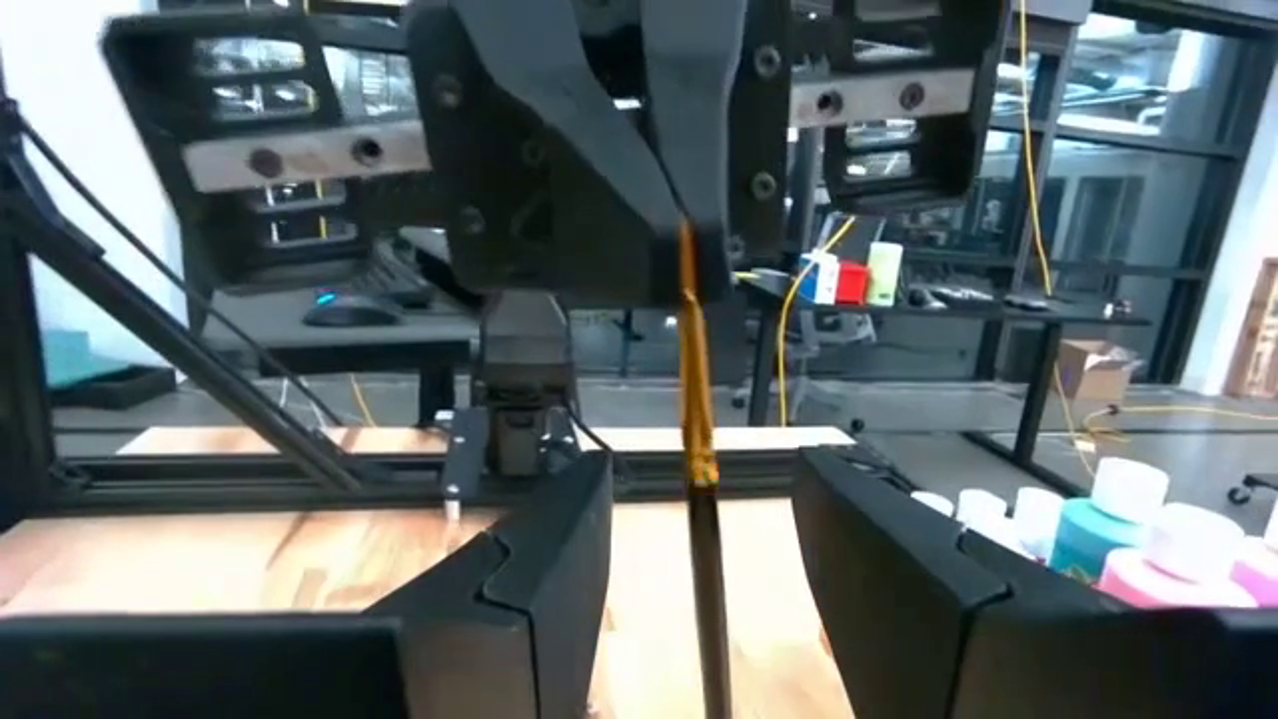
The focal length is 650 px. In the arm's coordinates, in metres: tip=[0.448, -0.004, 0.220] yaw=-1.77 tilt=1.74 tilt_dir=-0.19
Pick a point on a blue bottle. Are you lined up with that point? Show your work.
Blue bottle: at (1107, 518)
Going straight down, the gripper lands at: (714, 468)
Error right in the image ≈ 0.211 m
Error up in the image ≈ 0.183 m, ignoring height (the point only appears below the landing spot because of the viewpoint)
Image right, in the arm's axes = (cos(yaw), sin(yaw)) = (cos(-1.77), sin(-1.77)) = (-0.198, -0.980)
Image up, in the arm's axes = (-sin(yaw), cos(yaw)) = (0.980, -0.198)
Move = error right · image right + error up · image up = 0.211 · (-0.198, -0.980) + 0.183 · (0.980, -0.198) = (0.138, -0.243) m
Target = tip + move = (0.448, -0.004) + (0.138, -0.243) = (0.586, -0.247) m
Distance to move = √(0.138² + (-0.243)²) = 0.279 m
Lined up (within 0.02 m)? 0.279 ≥ 0.02, so no
